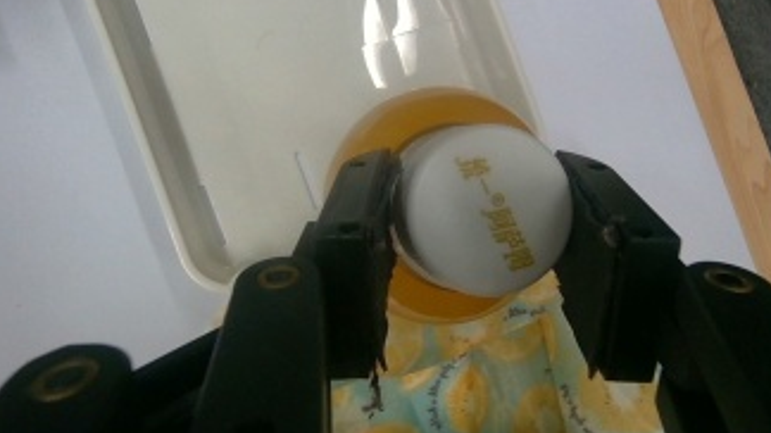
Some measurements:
Q: How much jaw opening does the jar require?
A: about 3.1 cm
Q: What's the depth of the jar in this frame?
A: about 8.8 cm
